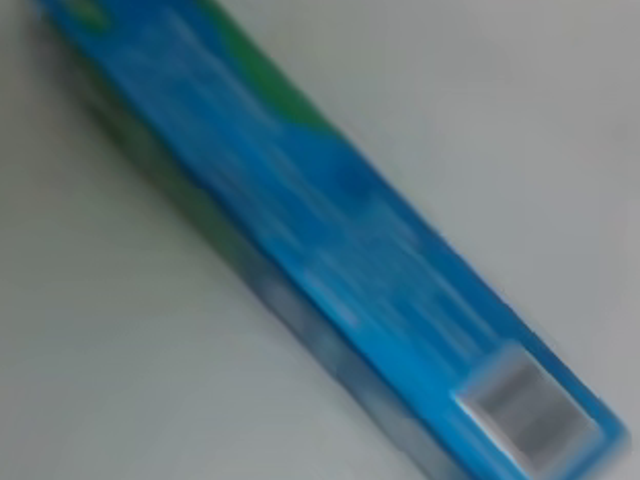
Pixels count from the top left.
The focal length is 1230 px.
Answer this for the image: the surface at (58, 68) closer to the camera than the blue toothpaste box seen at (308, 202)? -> No.
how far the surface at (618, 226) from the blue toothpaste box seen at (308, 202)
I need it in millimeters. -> 124
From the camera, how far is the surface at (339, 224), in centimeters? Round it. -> 37
